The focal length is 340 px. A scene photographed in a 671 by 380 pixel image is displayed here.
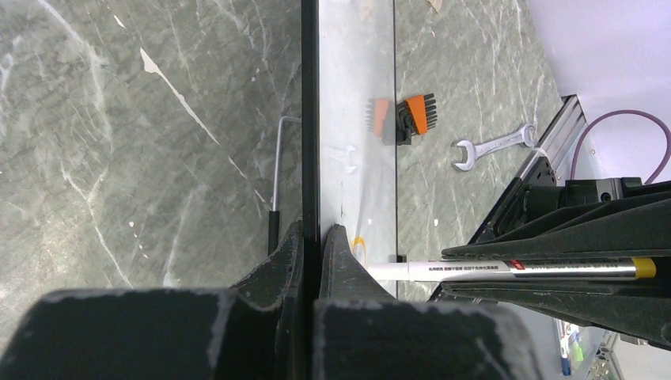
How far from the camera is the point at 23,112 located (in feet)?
0.81

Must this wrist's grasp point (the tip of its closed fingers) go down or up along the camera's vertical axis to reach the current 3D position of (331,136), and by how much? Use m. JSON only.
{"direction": "up", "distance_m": 0.040}

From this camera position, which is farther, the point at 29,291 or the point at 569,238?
the point at 29,291

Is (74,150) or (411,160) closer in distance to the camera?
(74,150)

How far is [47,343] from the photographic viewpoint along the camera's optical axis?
0.03m

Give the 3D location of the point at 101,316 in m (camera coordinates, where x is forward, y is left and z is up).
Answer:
(0.034, 0.023, -0.012)

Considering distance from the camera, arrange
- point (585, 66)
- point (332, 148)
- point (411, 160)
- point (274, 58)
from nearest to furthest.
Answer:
1. point (332, 148)
2. point (274, 58)
3. point (411, 160)
4. point (585, 66)

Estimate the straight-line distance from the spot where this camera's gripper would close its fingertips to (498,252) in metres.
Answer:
0.08

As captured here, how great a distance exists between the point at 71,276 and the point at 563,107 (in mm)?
826

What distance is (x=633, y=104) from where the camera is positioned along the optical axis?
644 mm

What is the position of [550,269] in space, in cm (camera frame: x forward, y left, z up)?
(14.3, -9.1, -3.3)

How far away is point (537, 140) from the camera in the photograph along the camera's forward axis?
2.062 ft

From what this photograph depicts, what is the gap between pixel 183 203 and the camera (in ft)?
1.00

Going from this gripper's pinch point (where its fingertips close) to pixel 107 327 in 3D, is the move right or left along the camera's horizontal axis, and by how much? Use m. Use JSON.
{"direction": "left", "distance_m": 0.016}

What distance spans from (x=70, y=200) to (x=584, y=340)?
91.2 cm

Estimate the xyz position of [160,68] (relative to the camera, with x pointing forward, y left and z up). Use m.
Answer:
(0.294, 0.151, 0.107)

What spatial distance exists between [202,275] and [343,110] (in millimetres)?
230

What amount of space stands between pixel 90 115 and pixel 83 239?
0.320 ft

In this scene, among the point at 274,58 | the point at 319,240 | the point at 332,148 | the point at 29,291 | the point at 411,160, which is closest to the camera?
the point at 319,240

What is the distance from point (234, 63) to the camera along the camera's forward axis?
1.078ft

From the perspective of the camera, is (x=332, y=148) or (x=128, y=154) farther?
(x=128, y=154)

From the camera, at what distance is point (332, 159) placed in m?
0.14

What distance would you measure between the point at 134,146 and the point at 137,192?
0.04 m

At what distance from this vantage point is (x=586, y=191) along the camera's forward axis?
1.585ft

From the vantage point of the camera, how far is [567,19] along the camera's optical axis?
24.36 inches

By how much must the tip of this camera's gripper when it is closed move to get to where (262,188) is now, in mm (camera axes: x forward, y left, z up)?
(195, 67, 22)

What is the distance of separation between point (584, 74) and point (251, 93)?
67.5cm
